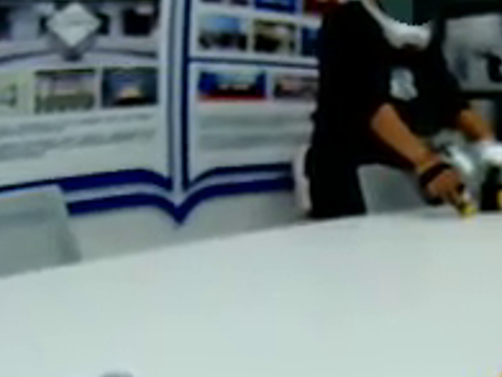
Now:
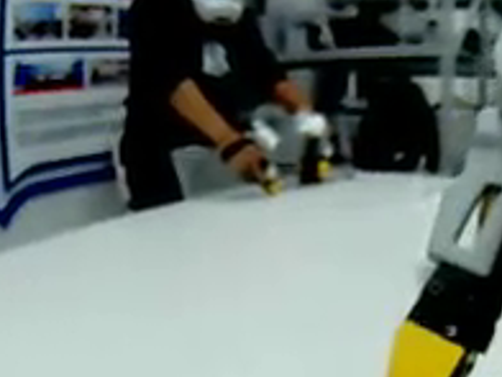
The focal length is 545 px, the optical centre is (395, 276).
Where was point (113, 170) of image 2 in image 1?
[294, 180]
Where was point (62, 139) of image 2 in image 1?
[244, 146]
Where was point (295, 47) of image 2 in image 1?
[477, 77]
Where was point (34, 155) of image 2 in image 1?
[215, 158]
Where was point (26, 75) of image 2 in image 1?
[210, 83]
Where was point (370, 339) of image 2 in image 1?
out of view
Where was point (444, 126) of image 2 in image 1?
out of view
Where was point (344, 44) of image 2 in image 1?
out of view
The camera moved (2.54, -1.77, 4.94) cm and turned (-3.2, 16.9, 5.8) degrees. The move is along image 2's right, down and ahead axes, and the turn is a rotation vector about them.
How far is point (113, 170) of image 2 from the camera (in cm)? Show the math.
In image 1: (294, 180)
Lens distortion: too large to triangulate
Depth ≈ 232.7 cm
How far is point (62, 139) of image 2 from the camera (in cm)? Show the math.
In image 1: (244, 146)
Lens distortion: too large to triangulate
Depth ≈ 202.6 cm
